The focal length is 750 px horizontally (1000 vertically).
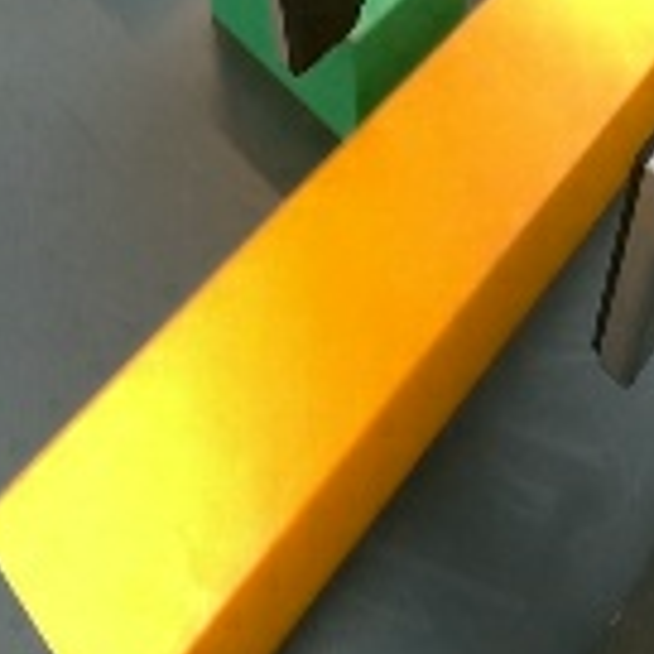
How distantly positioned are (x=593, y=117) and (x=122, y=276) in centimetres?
11.5

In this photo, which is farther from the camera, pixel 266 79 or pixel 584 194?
pixel 266 79

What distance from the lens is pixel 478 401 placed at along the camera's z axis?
6.69 inches

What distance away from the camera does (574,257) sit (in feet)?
0.60

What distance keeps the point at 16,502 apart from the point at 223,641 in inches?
1.48

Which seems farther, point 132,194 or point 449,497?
point 132,194

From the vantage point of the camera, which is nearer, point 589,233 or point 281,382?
point 281,382

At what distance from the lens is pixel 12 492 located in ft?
0.42

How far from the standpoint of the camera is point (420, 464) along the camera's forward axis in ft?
0.54

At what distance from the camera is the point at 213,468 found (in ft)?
0.42

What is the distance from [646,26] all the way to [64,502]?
142 millimetres

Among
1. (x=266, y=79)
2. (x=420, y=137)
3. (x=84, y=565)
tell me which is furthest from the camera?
(x=266, y=79)

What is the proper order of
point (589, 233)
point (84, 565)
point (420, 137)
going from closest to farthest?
point (84, 565) → point (420, 137) → point (589, 233)

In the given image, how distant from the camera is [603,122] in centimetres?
15.4

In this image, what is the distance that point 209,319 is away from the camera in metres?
0.14

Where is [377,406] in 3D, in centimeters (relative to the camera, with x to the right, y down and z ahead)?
(0.9, 1.0, 13.1)

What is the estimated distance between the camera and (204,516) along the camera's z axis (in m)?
0.12

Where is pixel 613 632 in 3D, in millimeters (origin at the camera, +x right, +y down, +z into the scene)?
(54, 44, 137)

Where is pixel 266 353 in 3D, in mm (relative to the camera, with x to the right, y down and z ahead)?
(-10, 4, 137)

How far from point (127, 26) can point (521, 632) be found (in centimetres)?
16.7

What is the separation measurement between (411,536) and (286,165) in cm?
8.3

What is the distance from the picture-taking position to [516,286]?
0.16 meters

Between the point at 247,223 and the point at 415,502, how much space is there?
2.76 inches
